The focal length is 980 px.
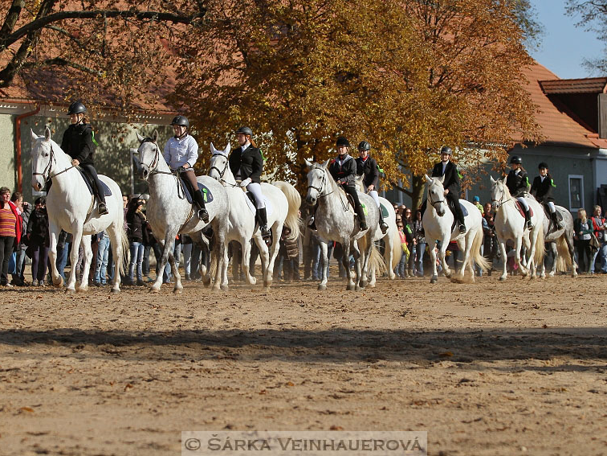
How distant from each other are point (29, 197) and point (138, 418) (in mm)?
27878

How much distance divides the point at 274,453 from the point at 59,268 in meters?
16.2

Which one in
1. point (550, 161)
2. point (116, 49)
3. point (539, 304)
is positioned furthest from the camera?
point (550, 161)

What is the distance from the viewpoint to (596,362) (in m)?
9.30

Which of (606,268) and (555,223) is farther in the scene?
(606,268)

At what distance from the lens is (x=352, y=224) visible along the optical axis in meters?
19.1

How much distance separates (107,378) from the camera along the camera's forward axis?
26.2 feet

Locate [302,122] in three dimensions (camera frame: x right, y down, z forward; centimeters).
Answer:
(-4, -308, 2861)

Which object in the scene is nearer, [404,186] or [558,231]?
[558,231]

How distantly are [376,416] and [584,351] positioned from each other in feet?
13.7

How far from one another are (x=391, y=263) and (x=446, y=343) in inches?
459

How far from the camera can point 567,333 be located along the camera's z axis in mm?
11607

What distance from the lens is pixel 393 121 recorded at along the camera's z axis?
30.3 metres

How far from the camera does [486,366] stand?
29.3ft

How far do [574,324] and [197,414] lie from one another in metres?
7.53

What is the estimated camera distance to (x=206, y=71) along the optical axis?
31.2m

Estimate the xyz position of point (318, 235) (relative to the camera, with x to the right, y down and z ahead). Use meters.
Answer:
(0.29, 0.14, 19.19)

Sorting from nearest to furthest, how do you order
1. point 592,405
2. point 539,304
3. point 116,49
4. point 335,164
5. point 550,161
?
1. point 592,405
2. point 539,304
3. point 335,164
4. point 116,49
5. point 550,161

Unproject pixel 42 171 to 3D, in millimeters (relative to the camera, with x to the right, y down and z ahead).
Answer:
(-4269, -921, 16019)

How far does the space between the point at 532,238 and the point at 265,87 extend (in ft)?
30.5

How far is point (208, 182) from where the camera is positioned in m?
17.6

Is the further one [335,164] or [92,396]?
[335,164]

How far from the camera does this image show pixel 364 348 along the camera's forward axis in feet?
32.9
